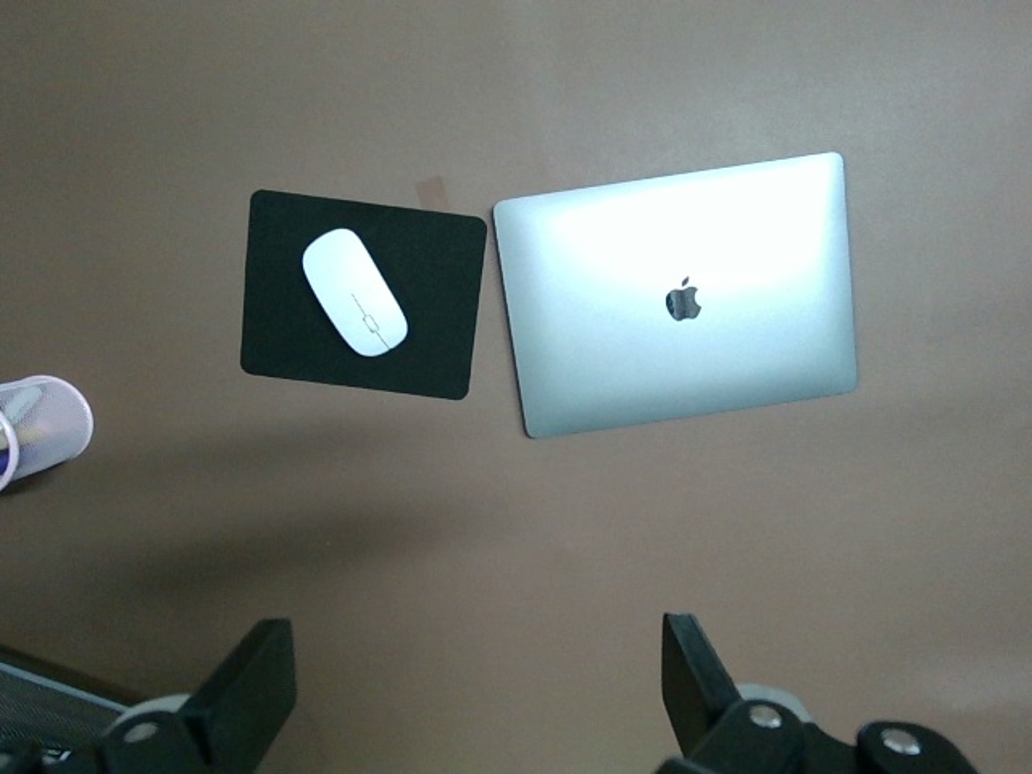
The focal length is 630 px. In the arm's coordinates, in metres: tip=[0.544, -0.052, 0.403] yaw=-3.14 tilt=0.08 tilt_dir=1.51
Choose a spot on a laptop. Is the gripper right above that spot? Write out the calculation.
Laptop: pixel (674, 297)
Going straight down, the gripper lands at: (512, 385)
Offset right in the picture ≈ 0.144 m
Offset up in the picture ≈ 0.076 m
Picture right, in the arm's axes = (cos(yaw), sin(yaw)) = (cos(-3.14), sin(-3.14)) = (-1.000, -0.002)
Picture up, in the arm's axes = (-sin(yaw), cos(yaw)) = (0.002, -1.000)
Move = offset right × picture right + offset up × picture up = 0.144 × (-1.000, -0.002) + 0.076 × (0.002, -1.000) = (-0.144, -0.076) m
Goal = tip + move = (0.544, -0.052) + (-0.144, -0.076) = (0.400, -0.128) m
Distance to move = √((-0.144)² + (-0.076)²) = 0.163 m
Lined up (within 0.02 m)? 0.163 ≥ 0.02, so no
